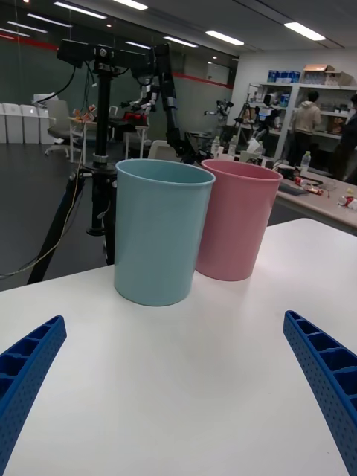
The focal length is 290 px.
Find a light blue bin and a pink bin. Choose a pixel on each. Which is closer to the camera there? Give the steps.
Light blue bin: at (158, 231), depth ≈ 43.9 cm
Pink bin: at (238, 217), depth ≈ 54.9 cm
Compare the depths: 43.9 < 54.9
Answer: light blue bin
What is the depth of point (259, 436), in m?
0.313
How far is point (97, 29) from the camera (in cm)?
613.9
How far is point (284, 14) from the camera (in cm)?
501.4
